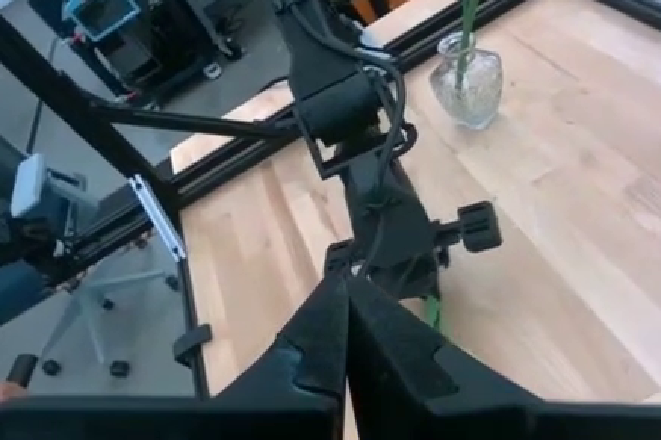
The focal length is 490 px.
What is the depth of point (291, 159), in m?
0.805
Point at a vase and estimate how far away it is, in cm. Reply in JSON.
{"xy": [466, 77], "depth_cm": 60.8}
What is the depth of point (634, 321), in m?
0.445
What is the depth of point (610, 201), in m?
0.522
